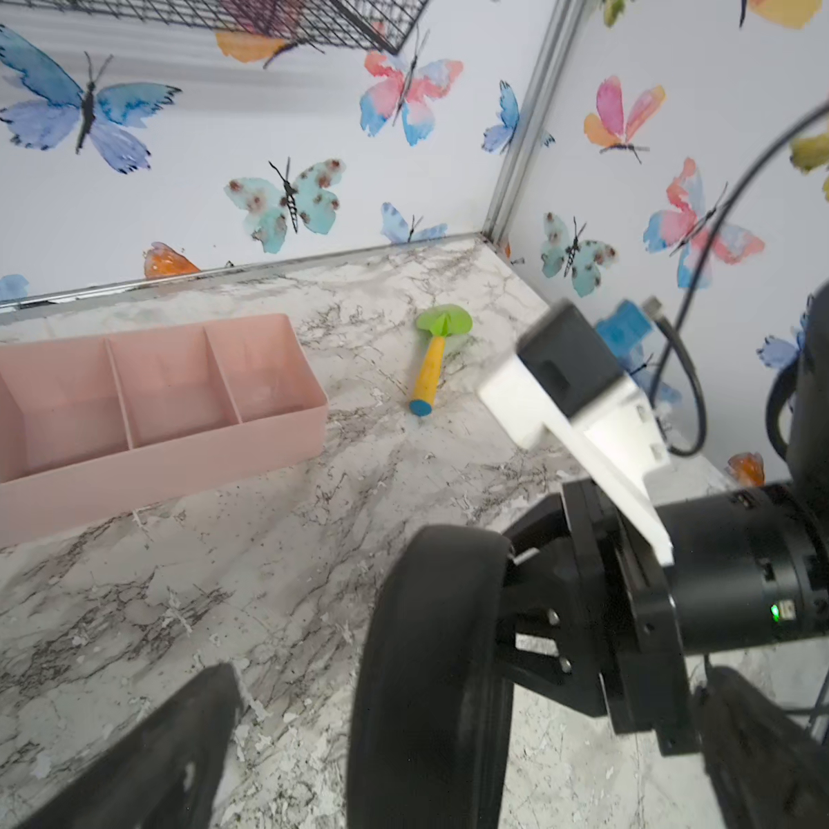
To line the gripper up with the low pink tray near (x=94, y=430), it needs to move 30.6 centimeters to the left.
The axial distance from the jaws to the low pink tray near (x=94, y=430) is 28.4 centimeters.
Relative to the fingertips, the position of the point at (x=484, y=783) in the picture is lower.
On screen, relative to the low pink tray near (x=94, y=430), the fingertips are lower.
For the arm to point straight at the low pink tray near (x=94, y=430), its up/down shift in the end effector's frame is 9.4 centimeters down.
